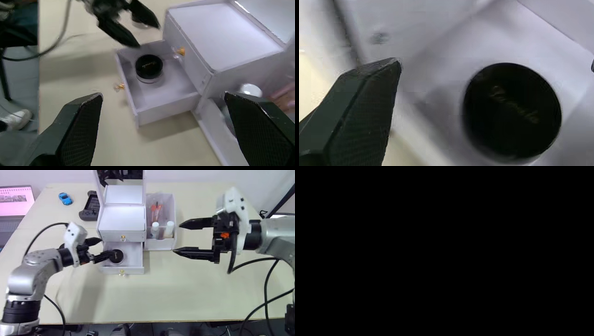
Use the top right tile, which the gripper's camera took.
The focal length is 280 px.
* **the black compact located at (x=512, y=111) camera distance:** 14.2 centimetres
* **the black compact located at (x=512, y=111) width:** 5.0 centimetres
